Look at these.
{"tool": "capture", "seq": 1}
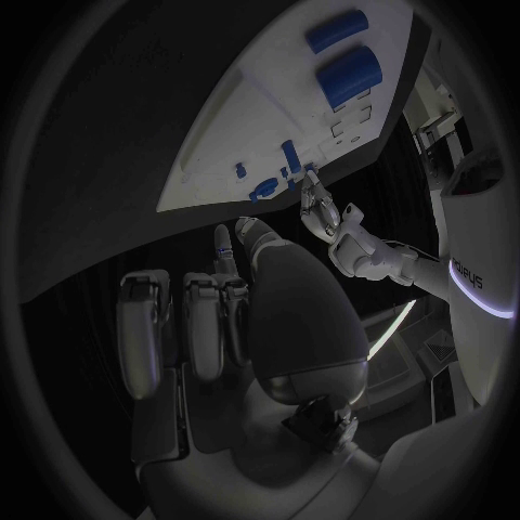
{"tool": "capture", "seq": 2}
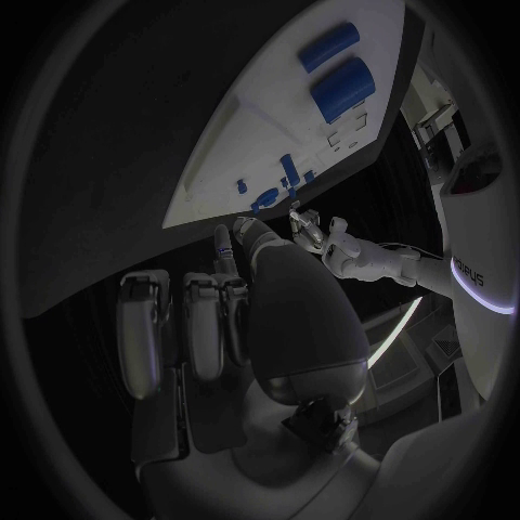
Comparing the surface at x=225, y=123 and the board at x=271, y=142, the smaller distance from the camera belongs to the surface at x=225, y=123.
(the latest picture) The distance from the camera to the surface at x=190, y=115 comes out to 94 millimeters.
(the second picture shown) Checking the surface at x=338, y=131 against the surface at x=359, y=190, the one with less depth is the surface at x=338, y=131.
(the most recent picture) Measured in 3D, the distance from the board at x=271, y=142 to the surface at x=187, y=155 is 97 millimeters.
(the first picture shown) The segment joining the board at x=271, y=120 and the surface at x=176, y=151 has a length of 112 millimeters.
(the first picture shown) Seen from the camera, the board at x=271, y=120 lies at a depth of 130 millimeters.
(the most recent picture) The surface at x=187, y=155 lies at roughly 135 millimeters from the camera.
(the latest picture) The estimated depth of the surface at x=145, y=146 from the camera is 93 millimeters.
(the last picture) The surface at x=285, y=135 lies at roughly 148 millimeters from the camera.
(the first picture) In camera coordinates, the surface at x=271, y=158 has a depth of 211 millimeters.
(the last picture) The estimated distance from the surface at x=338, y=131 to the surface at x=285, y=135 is 92 millimeters.
